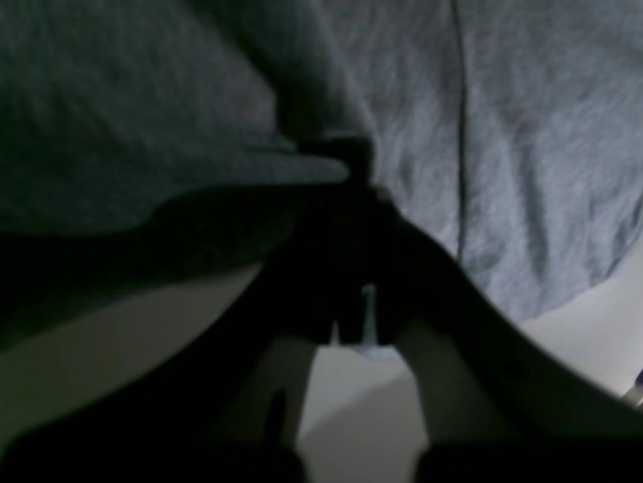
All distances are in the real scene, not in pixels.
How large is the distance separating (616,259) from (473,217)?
0.489 ft

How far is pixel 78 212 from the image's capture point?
86 mm

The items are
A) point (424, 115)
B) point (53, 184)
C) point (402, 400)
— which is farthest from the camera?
point (402, 400)

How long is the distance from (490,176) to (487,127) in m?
0.02

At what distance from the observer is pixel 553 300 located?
202mm

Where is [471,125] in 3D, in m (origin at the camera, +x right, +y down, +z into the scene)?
(0.051, -0.040, 0.120)

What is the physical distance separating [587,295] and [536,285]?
7.5 centimetres

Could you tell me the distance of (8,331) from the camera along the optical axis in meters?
0.09

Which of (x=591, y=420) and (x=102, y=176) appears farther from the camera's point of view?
(x=102, y=176)

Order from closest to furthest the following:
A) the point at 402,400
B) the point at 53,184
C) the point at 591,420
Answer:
the point at 591,420, the point at 53,184, the point at 402,400

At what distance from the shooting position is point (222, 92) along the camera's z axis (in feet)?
0.28

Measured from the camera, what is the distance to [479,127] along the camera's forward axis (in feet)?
0.40

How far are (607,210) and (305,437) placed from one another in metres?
0.19

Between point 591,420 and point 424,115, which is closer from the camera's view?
point 591,420

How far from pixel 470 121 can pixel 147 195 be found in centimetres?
10.0

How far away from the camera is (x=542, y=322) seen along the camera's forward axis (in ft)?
0.70

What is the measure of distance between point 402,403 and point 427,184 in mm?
118

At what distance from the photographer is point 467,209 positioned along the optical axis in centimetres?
13.6

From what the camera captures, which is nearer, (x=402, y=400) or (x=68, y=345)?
(x=68, y=345)

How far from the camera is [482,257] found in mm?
151

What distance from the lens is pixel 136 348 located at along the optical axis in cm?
10.6

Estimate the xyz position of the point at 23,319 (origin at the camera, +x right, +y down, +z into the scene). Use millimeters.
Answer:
(-67, 18, 92)

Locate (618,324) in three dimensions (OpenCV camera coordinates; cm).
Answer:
(25.6, 7.1, 28.7)
